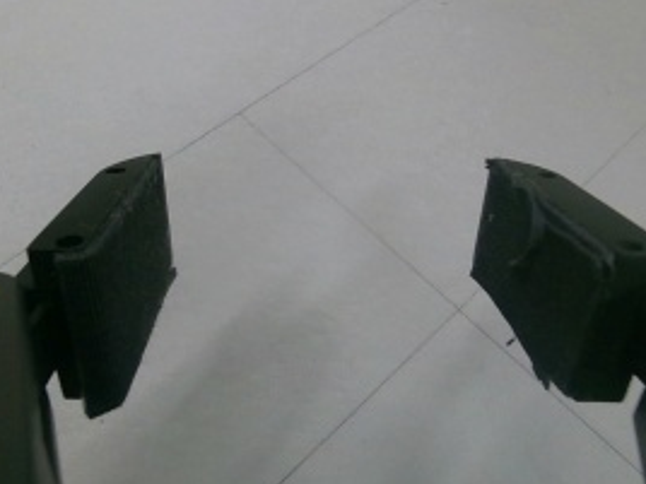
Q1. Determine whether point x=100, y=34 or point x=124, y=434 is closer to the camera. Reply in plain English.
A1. That would be point x=124, y=434.

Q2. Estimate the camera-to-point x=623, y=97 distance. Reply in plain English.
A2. About 182 mm from the camera.

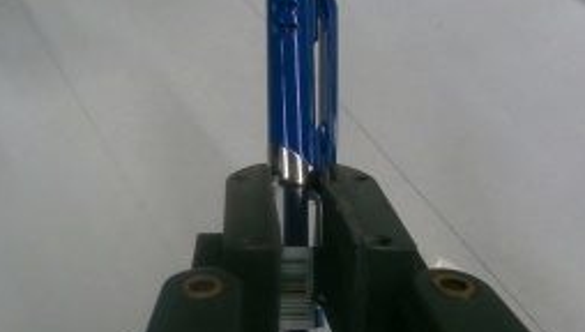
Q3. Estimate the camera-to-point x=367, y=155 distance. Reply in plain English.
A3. About 203 mm from the camera.

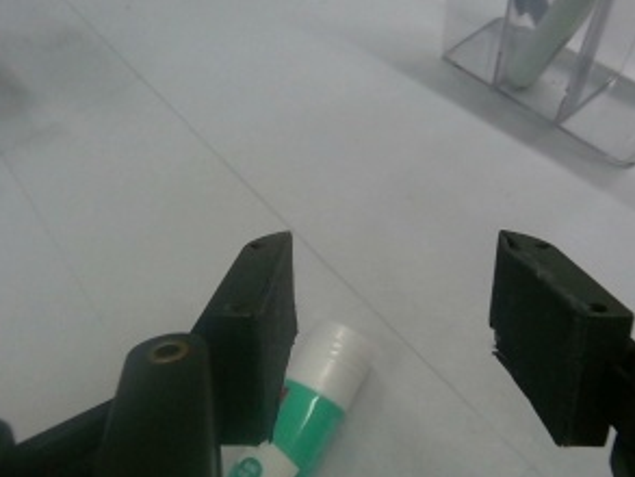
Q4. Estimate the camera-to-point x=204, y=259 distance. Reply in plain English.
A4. About 227 mm from the camera.

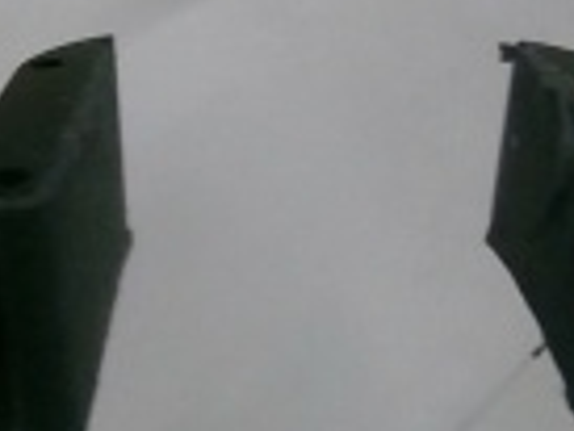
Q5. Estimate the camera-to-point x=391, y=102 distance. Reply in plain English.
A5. About 221 mm from the camera.

